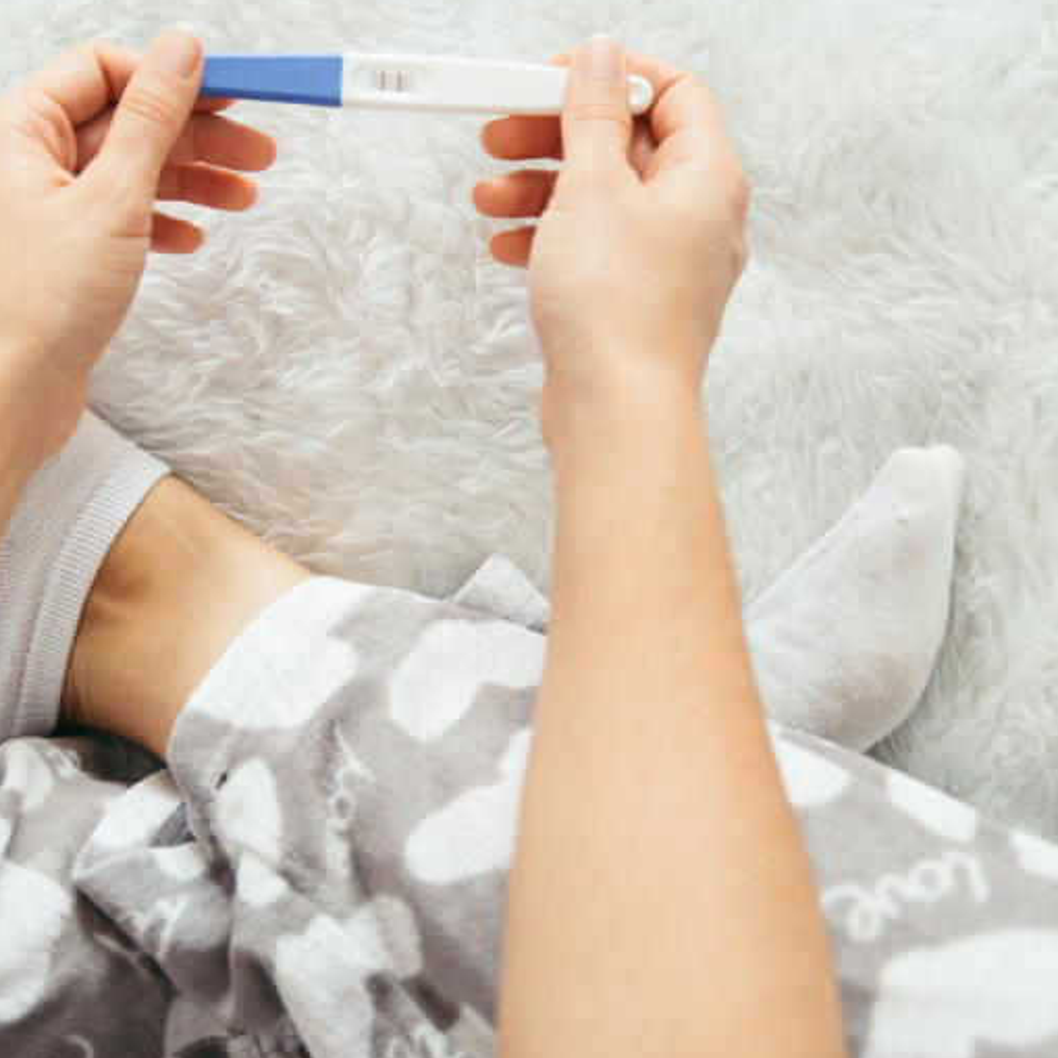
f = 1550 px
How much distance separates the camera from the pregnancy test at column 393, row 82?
Approximately 44.3 cm.
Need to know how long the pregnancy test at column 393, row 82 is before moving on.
Approximately 12.7 cm.
